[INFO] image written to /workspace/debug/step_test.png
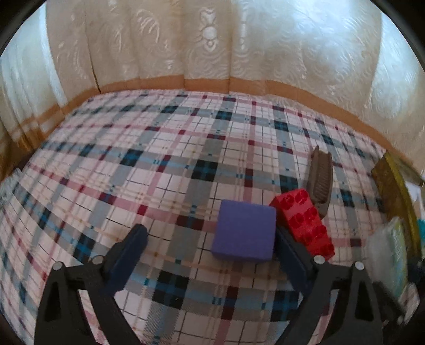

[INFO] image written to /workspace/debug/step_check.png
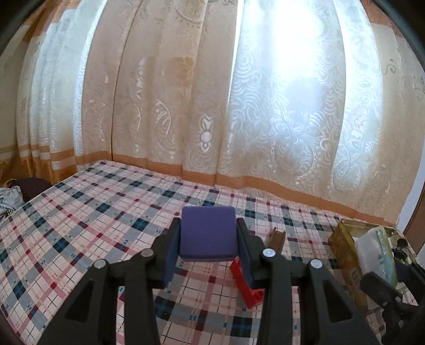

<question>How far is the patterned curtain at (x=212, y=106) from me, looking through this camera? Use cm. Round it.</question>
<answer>30cm</answer>
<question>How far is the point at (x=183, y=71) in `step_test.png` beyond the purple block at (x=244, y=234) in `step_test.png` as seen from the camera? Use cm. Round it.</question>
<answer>15cm</answer>
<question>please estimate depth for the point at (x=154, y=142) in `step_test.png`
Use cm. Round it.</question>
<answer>18cm</answer>
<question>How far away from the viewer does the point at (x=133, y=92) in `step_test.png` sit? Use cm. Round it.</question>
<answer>28cm</answer>
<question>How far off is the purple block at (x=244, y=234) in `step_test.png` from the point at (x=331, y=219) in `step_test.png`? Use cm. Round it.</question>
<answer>10cm</answer>
